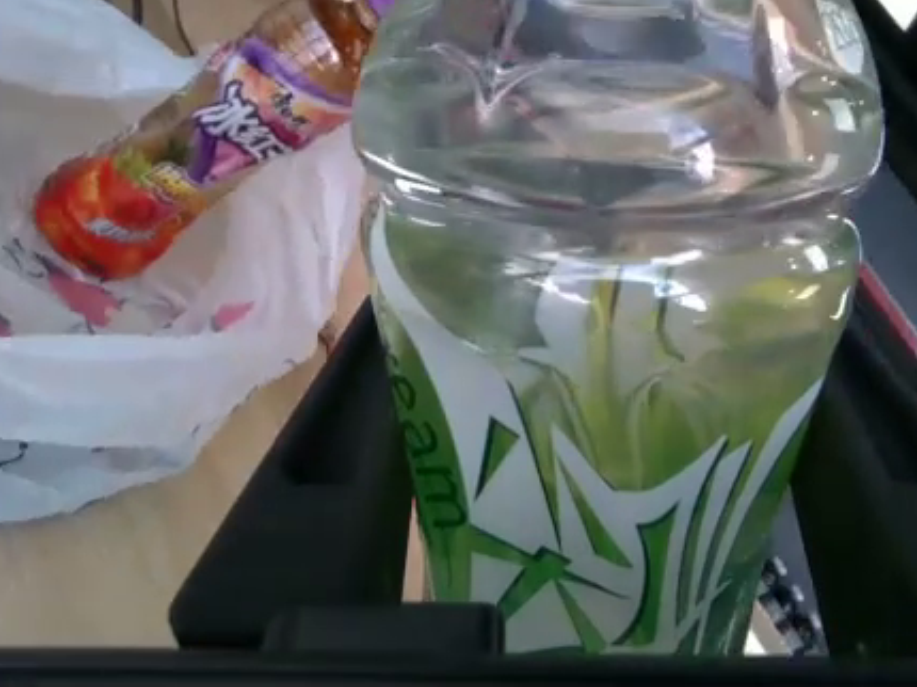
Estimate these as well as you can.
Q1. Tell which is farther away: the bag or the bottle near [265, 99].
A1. bottle

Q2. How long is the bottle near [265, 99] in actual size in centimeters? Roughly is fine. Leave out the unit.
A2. 19

